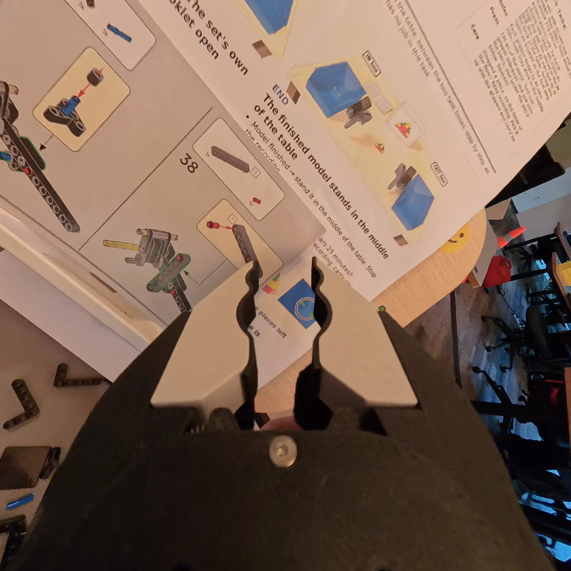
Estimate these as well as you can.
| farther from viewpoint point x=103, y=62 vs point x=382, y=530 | point x=103, y=62 |
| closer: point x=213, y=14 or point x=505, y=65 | point x=213, y=14 |
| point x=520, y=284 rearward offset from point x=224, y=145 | 4241 millimetres |
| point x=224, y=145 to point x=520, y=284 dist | 6064 millimetres |
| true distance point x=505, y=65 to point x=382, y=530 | 233 millimetres |
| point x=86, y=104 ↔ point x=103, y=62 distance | 22 millimetres |
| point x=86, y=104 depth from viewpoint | 122 millimetres |
